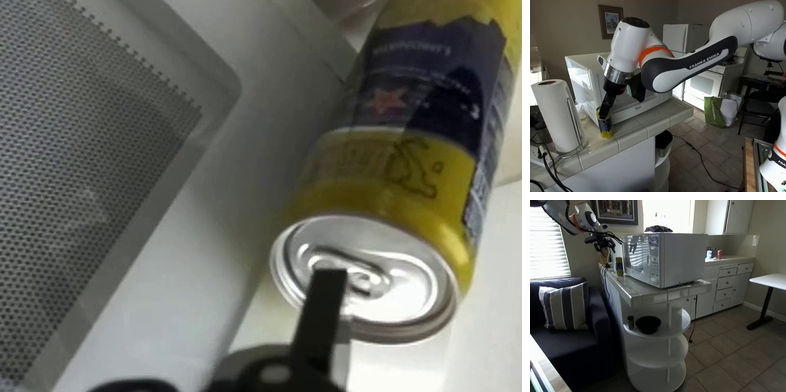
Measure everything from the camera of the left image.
- Tell me how far it is between the can near (422,85) and the point at (42,111).
Options: 1 centimeter | 11 centimeters | 2 centimeters | 5 centimeters
- 11 centimeters
- What's the z-distance of the can near (422,85) from the camera?
Options: 6 centimeters | 22 centimeters | 14 centimeters | 9 centimeters
- 22 centimeters
- So how far away from us is the point at (42,111) in this picture?
Options: 43 centimeters | 13 centimeters | 23 centimeters
- 23 centimeters
- The point at (93,255) is less than 42 centimeters from camera, true?
Options: Yes | No
- Yes
- The point at (366,201) and the point at (374,324): distance?
Options: 8 centimeters | 2 centimeters | 4 centimeters
- 4 centimeters
- Which is nearer in depth, the point at (366,201) or the point at (94,72)?
Options: the point at (366,201) | the point at (94,72)
- the point at (366,201)
- What's the range from the camera to the point at (38,151)?
Options: 39 centimeters | 23 centimeters
- 23 centimeters
- What distance is the point at (374,324) from the camera at?
Options: 32 centimeters | 22 centimeters
- 22 centimeters
